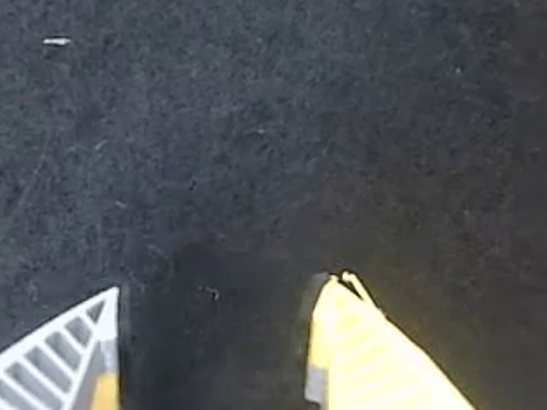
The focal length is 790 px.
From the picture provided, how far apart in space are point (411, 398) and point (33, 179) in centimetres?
7.5

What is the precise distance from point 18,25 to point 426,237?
0.085 m

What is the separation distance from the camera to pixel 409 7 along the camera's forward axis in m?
0.151

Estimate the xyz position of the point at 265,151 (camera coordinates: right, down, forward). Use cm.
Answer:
(-0.1, -1.0, 14.6)

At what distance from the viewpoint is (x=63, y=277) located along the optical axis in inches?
5.44

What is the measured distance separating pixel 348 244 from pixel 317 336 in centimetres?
2.8

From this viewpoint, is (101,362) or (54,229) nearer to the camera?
(101,362)

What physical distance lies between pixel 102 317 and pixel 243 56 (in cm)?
5.6

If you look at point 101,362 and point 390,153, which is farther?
point 390,153

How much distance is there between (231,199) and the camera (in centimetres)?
14.5

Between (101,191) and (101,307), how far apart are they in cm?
2.7

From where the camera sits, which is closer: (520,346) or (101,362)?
(101,362)

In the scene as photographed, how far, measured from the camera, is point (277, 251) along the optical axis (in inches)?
5.77

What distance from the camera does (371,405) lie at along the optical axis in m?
0.103

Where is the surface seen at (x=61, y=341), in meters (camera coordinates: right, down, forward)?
(-0.030, 0.020, 0.111)

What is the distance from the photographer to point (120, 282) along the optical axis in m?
0.140

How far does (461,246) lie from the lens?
154 millimetres

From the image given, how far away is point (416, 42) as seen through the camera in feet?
0.498

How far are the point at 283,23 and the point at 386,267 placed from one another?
0.161 feet

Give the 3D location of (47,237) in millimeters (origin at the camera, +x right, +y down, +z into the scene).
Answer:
(-40, 6, 138)

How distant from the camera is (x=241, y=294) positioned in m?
0.145
